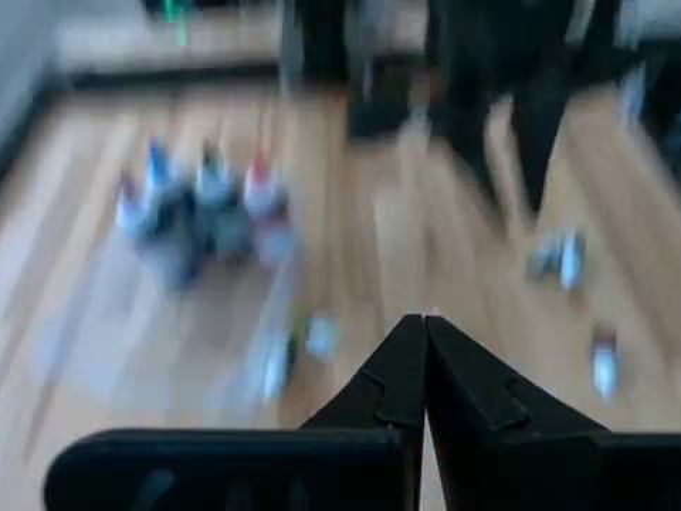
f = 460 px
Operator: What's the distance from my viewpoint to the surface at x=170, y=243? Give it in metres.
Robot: 0.401m
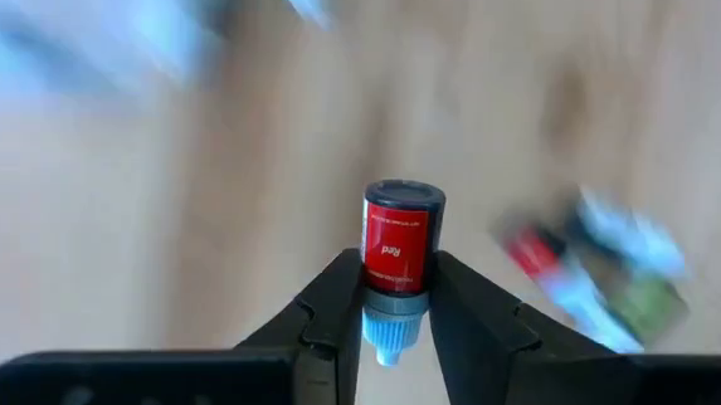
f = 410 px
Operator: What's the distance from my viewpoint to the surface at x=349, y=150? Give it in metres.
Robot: 0.175m
